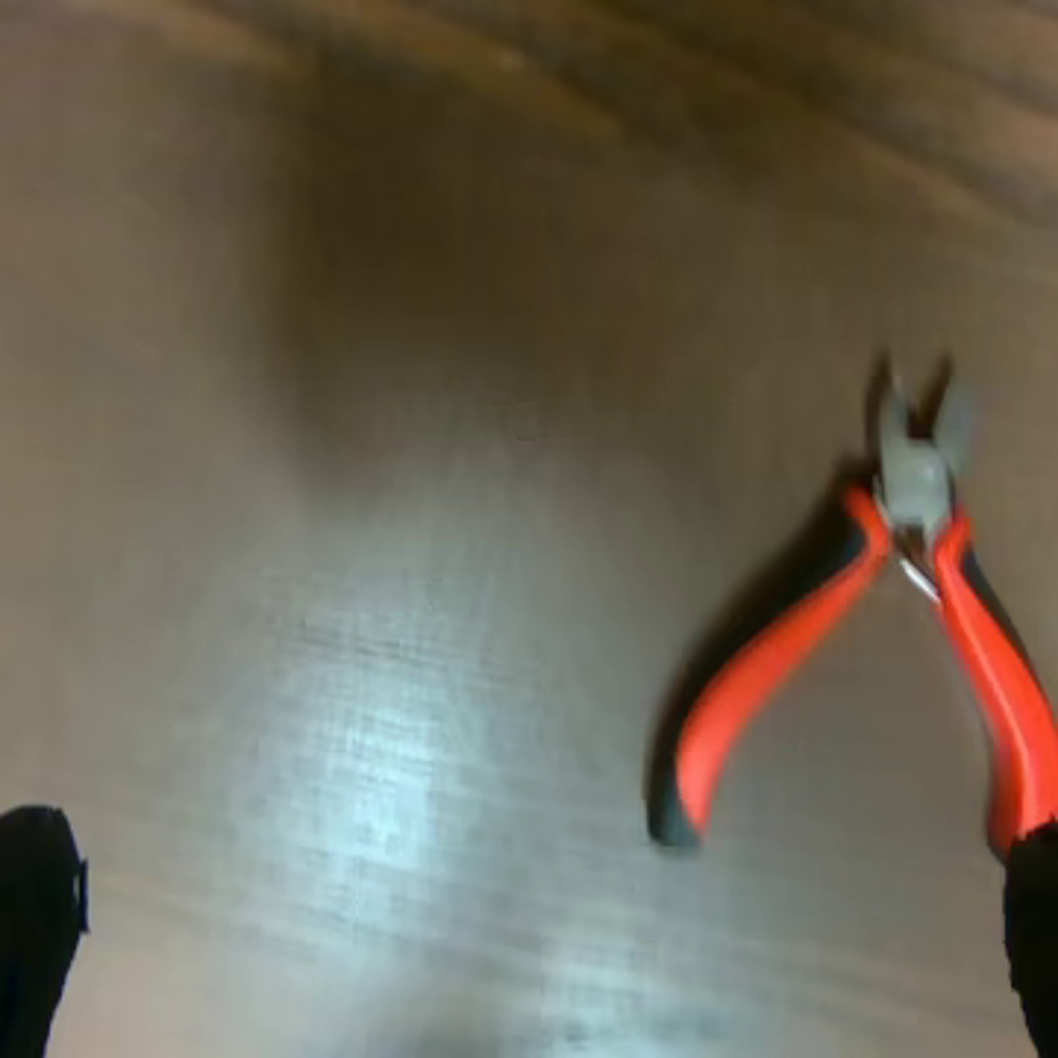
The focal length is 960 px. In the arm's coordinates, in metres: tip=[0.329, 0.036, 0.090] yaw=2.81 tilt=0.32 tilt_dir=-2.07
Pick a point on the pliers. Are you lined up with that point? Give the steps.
Pliers: pixel (897, 512)
Where the gripper would land: (515, 622)
Offset right in the picture: about 0.074 m
Offset up in the picture: about 0.024 m
Picture right, in the arm's axes = (cos(yaw), sin(yaw)) = (cos(2.81), sin(2.81)) = (-0.946, 0.326)
Picture up, in the arm's axes = (-sin(yaw), cos(yaw)) = (-0.326, -0.946)
Move = offset right * picture right + offset up * picture up = 0.074 * (-0.946, 0.326) + 0.024 * (-0.326, -0.946) = (-0.078, 0.001) m
Goal = tip + move = (0.329, 0.036) + (-0.078, 0.001) = (0.251, 0.037) m
Distance to move = sqrt((-0.078)^2 + 0.001^2) = 0.078 m
Lined up (within 0.02 m)? 0.078 >= 0.02, so no
